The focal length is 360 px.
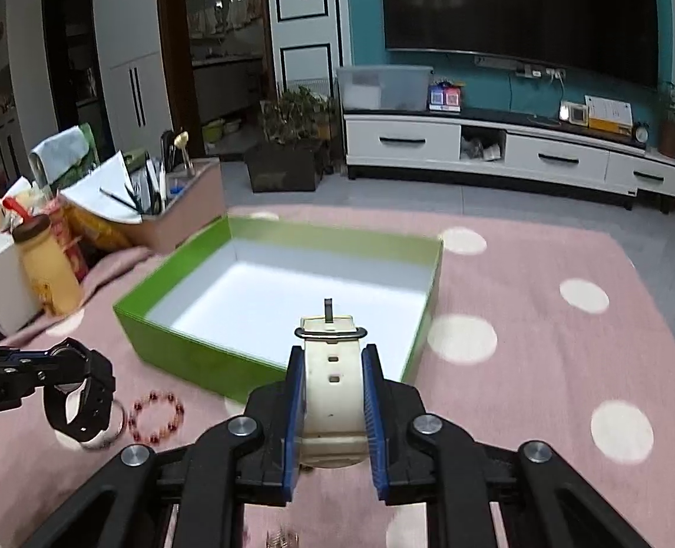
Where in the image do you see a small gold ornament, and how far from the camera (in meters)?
(283, 541), 0.194 meters

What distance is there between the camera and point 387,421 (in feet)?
0.266

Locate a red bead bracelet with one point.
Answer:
(157, 413)

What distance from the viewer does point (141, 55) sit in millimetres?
2120

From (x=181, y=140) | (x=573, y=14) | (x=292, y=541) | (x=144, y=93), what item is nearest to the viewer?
(x=292, y=541)

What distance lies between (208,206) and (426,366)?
45.7 cm

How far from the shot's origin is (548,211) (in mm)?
1582

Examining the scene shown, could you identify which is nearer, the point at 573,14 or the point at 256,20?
the point at 573,14

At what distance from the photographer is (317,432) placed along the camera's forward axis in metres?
0.101

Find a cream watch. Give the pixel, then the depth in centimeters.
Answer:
(330, 394), 10.8 centimeters

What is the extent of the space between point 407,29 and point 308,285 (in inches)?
72.63

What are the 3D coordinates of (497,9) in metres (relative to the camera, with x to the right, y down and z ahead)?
(0.860, -1.407, 1.412)

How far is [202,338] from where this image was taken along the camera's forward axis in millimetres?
366

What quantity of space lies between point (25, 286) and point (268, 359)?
404 mm

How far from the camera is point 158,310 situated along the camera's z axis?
14.27 inches

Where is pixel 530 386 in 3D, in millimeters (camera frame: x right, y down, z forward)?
(176, 103, 286)

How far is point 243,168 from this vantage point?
2.349 meters

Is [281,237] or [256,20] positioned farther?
[256,20]

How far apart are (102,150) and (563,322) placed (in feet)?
13.518

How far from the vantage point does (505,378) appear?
0.298 meters
